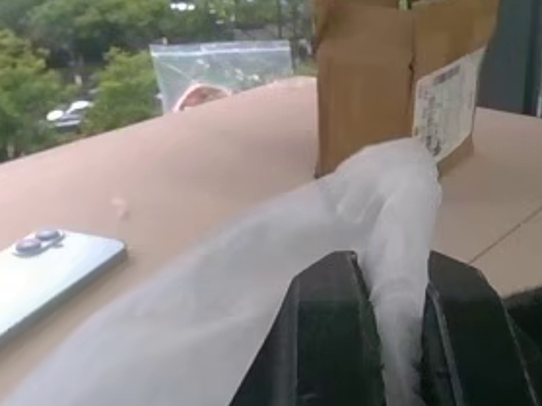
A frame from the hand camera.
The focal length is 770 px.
In this image, is the point at (342, 239) over 5 centimeters away from the camera? True or false?
true

Quick one: depth of the point at (113, 150), in centimeters? Just the number.
68.0

Please report the distance between the lens and the point at (372, 385). Give it in centimeters. Just the number.
6.5

how far the point at (162, 241) from the point at (342, 239)
Give it in centimeters. Just the number.
37.7

Checking: how far is the point at (414, 385) from my camera right now, in centimeters? Just the number.
7.3

Please determine how far apart the point at (473, 401) and the point at (414, 385) are. Give it in centimeters. Just the number.
0.9

